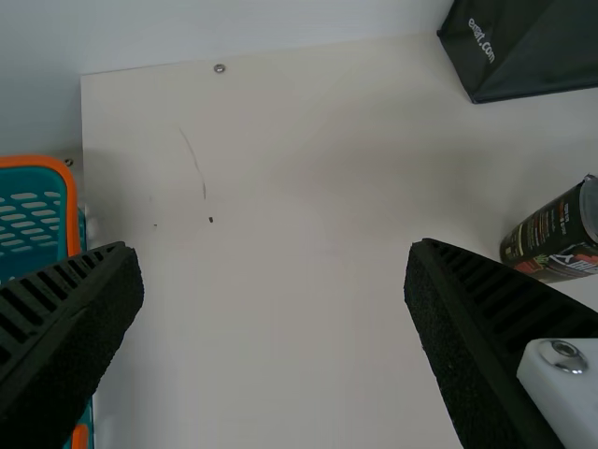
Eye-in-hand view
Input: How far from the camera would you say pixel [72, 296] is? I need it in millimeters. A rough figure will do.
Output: Approx. 85 millimeters
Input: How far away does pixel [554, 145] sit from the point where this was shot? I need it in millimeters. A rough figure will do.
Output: Approx. 459 millimeters
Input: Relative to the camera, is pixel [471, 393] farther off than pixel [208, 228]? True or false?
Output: False
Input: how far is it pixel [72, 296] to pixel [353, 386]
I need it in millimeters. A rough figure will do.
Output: Approx. 310 millimeters
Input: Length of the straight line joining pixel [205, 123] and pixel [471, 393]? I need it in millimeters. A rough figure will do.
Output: Approx. 419 millimeters
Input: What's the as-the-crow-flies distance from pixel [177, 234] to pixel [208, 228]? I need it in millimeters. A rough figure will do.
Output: Approx. 33 millimeters
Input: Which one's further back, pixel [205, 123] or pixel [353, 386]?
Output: Pixel [205, 123]
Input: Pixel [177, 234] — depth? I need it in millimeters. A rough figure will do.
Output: Approx. 383 millimeters
